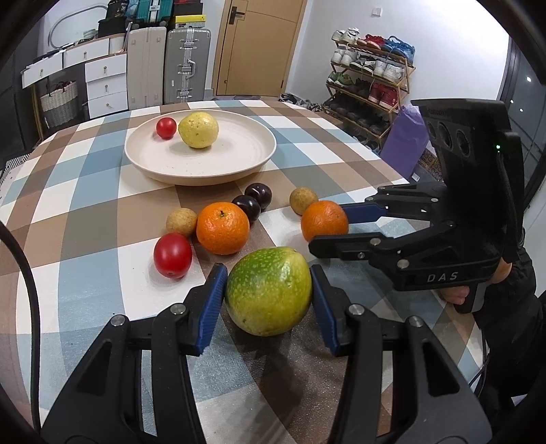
[request] Ignoring how they appear in the image, which is bigger: the red tomato at (173, 250) or the yellow-green fruit at (198, 128)?
[reply] The yellow-green fruit
[request] if the fingers only open to 2 cm, is the orange at (222, 230) narrow enough for them?
[reply] No
[request] Given the location of the orange at (222, 230), what camera-frame translation (left/right, up/down, forward/back) would bring the yellow-green fruit at (198, 128) to it? A rough figure will do.
[reply] 6 cm right, 13 cm down, 10 cm back
[request] Using the red tomato at (173, 250) as the anchor, which vertical direction in the image is the yellow-green fruit at (198, 128)? Answer up or down.
[reply] Up
